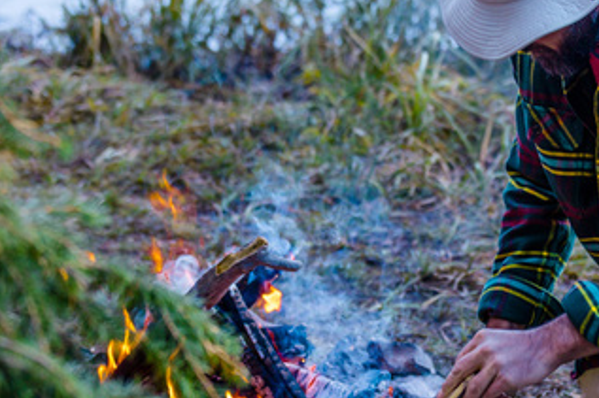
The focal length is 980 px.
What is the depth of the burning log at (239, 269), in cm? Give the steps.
Opposite edges: (194, 298), (287, 256)
True size ≈ 30.3 cm
Apparent size = sqrt((287 - 194)^2 + (298 - 256)^2) = 102 px
Depth = focal length * true size / apparent size = 980 * 30.3 / 102 = 291.1 cm
